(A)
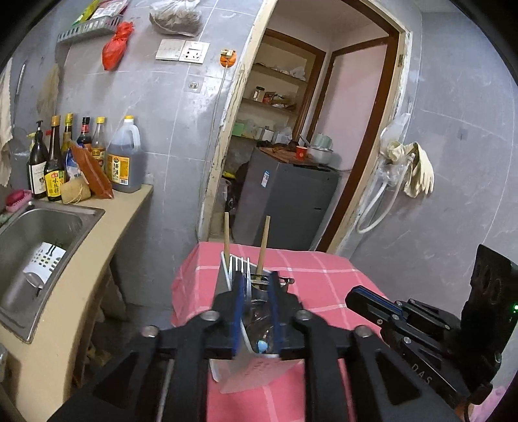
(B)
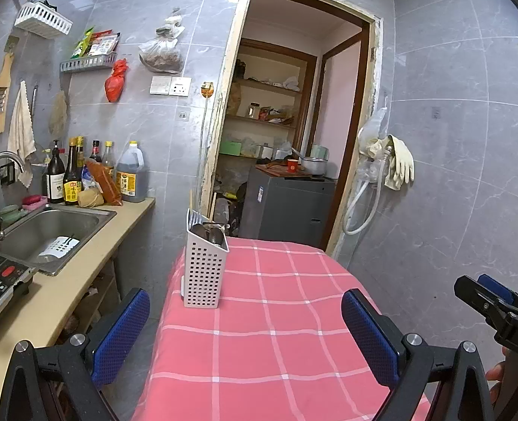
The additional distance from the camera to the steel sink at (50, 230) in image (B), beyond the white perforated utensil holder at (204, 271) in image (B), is 0.7 feet.
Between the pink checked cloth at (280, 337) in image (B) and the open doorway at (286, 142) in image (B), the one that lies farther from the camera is the open doorway.
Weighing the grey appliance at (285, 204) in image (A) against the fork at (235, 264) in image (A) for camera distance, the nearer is the fork.
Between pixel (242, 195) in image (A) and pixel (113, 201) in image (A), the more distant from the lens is pixel (242, 195) in image (A).
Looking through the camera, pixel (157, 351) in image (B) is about 1.0 feet away.
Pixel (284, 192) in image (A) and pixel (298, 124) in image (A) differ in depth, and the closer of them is pixel (284, 192) in image (A).
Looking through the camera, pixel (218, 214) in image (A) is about 5.7 feet away.
